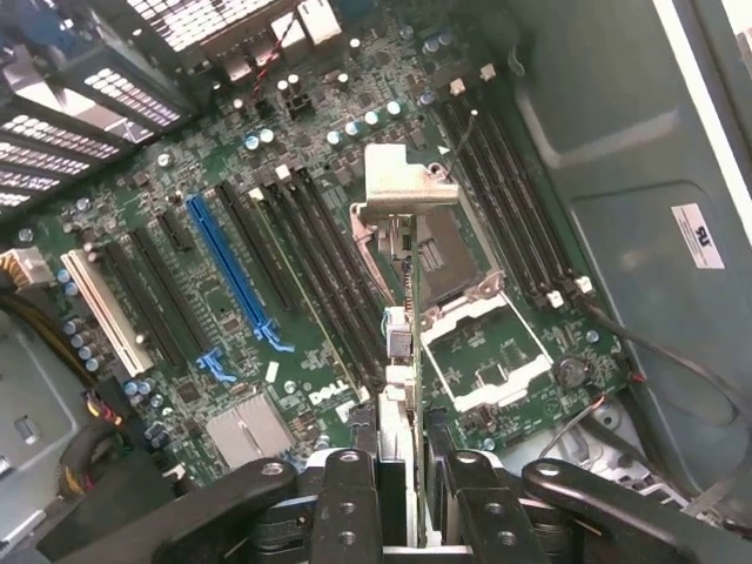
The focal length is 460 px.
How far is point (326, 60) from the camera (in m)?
0.283
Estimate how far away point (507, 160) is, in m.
0.291
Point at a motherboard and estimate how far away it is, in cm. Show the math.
Pixel: (226, 284)
Edge pixels: (116, 378), (548, 181)
Apparent size = √((548 − 116)² + (378 − 181)²) = 475 px
Actual size ≈ 30.9 cm
Depth = focal length × actual size / apparent size = 460 × 30.9 / 475 = 29.9 cm
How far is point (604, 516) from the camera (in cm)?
8.7
